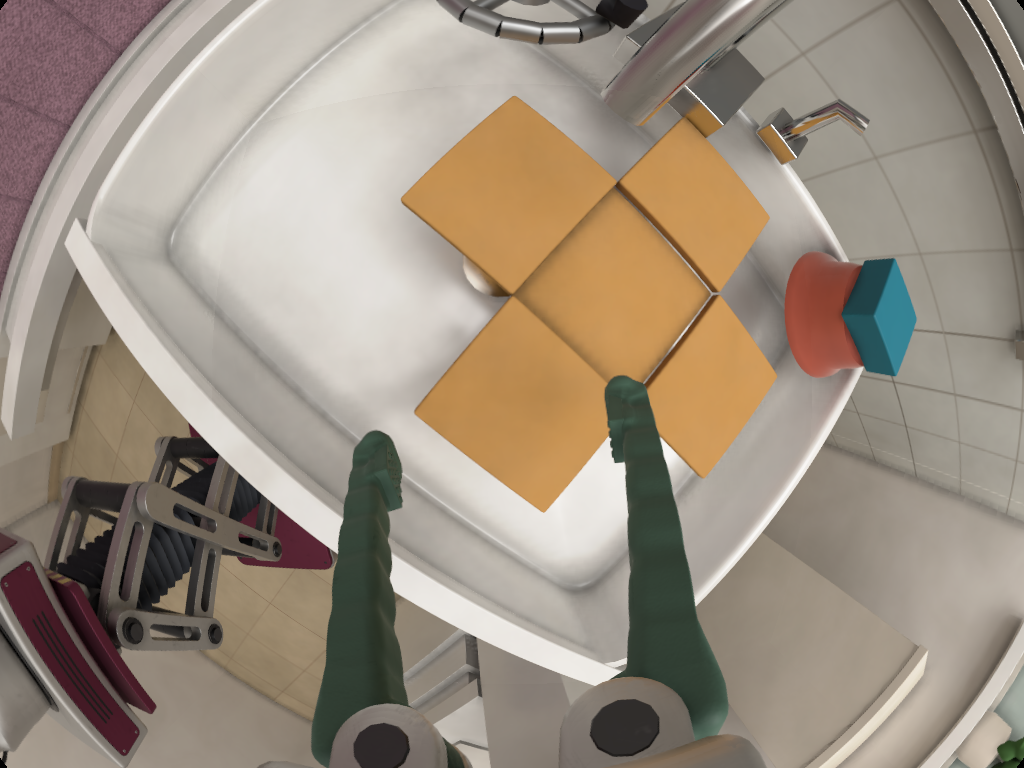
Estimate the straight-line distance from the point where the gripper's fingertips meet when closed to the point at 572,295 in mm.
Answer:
116

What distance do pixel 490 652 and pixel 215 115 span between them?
0.946 meters

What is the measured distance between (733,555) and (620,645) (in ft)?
0.461

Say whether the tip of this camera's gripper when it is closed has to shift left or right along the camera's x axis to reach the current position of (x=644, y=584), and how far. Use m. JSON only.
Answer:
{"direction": "right", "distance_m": 0.030}

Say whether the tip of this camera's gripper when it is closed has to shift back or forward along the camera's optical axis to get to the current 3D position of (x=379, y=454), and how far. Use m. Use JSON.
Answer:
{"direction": "back", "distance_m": 0.024}

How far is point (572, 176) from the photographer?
0.732 feet

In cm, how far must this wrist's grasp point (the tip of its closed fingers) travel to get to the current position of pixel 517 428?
6.6

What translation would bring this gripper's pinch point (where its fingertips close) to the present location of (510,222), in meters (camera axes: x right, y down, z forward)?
(0.005, -0.120, 0.051)

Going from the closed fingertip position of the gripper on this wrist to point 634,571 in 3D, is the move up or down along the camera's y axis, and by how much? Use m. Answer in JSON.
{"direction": "down", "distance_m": 0.017}

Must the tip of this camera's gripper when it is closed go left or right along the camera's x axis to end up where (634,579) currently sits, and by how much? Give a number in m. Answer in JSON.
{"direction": "right", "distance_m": 0.029}

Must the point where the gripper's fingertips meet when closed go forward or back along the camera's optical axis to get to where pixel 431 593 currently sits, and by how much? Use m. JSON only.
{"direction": "forward", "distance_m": 0.075}

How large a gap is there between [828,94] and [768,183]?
0.353m

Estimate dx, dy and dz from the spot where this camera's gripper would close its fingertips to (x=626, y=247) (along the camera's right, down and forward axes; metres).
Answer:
(0.085, -0.114, 0.073)

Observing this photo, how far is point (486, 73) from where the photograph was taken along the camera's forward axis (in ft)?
1.013

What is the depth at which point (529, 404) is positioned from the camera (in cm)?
23.8

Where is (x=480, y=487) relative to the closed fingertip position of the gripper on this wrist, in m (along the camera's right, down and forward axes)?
(-0.026, 0.084, 0.201)

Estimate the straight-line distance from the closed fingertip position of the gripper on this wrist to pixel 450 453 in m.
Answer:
0.205

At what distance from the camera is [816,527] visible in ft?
3.340

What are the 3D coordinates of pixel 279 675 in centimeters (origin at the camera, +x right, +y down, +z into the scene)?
(-108.8, 136.4, 118.2)

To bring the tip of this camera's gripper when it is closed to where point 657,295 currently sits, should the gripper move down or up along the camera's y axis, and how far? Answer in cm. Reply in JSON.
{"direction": "up", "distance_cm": 8.3}
